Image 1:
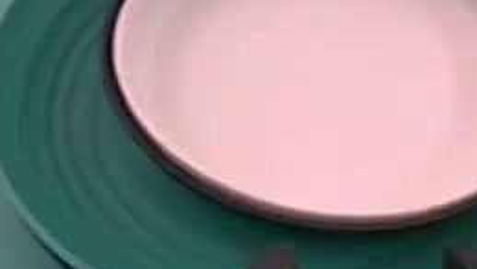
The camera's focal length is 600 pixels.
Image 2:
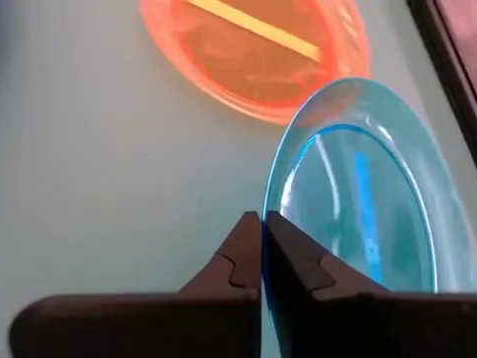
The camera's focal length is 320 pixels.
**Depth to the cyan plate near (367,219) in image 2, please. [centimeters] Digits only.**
15.9

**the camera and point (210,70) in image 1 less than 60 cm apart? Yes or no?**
Yes.

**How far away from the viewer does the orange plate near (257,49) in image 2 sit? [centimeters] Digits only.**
20.8

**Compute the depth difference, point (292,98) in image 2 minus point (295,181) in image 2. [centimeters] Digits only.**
6.9

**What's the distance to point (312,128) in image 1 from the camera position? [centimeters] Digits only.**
24.1

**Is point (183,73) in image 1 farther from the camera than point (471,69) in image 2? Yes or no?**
No.

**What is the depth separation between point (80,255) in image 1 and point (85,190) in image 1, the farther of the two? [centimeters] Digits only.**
3.5

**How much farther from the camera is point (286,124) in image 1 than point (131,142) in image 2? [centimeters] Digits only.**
8.3

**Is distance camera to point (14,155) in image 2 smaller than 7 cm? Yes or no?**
No.

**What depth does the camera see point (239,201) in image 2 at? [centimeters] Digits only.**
17.3

